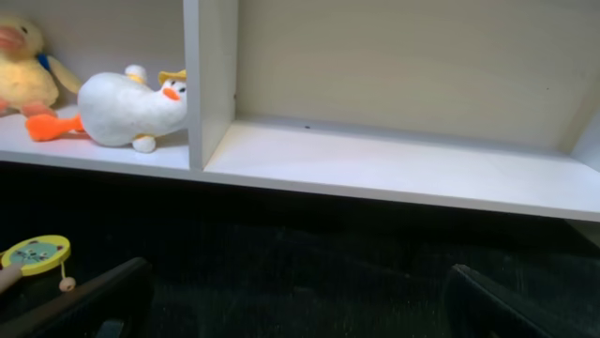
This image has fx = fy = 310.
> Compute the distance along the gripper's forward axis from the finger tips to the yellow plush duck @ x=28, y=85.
approximately 27.5 cm
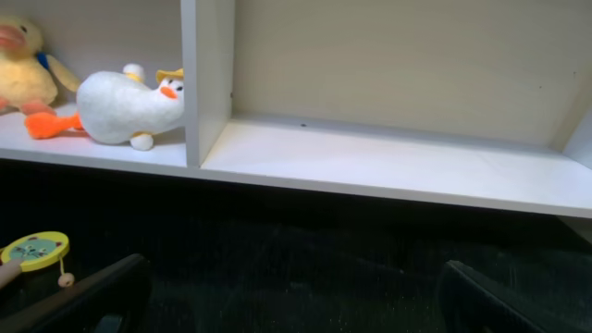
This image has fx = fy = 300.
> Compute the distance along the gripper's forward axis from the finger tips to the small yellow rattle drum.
approximately 13.4 cm
